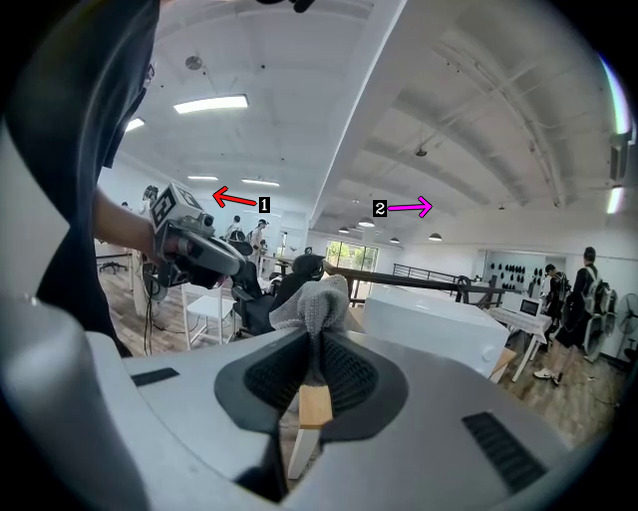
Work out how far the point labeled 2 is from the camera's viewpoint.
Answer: 4.96 meters
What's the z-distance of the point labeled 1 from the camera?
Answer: 5.44 meters
